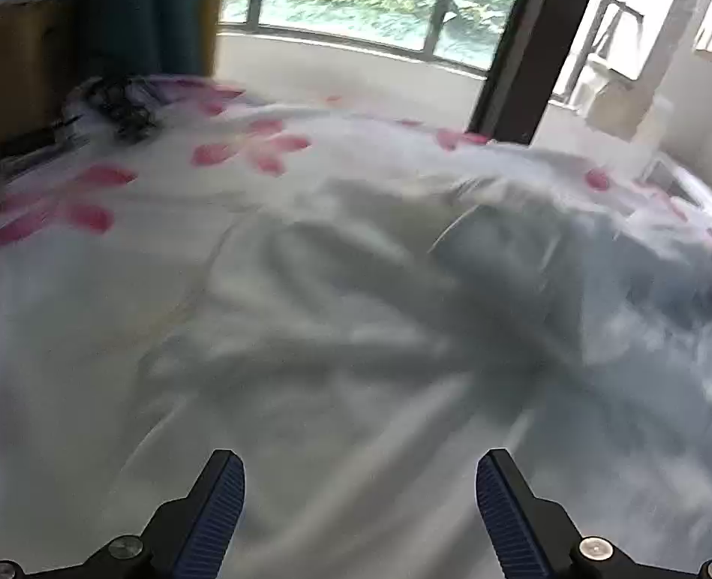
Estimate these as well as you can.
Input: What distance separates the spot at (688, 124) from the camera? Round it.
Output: ~1.84 m
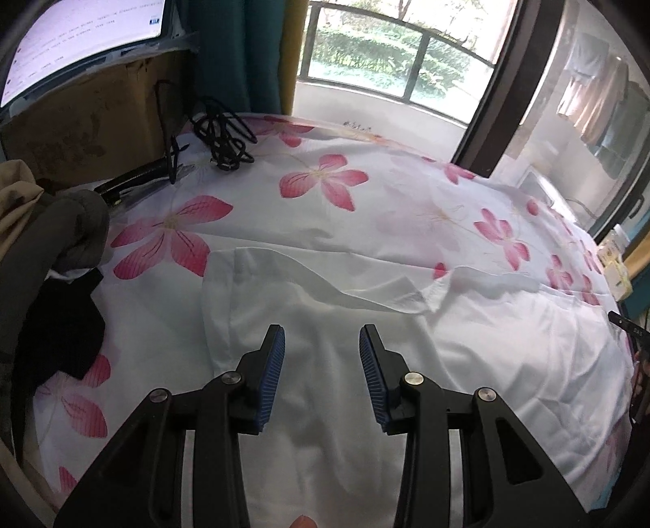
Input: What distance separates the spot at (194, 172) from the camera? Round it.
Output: ~0.22 m
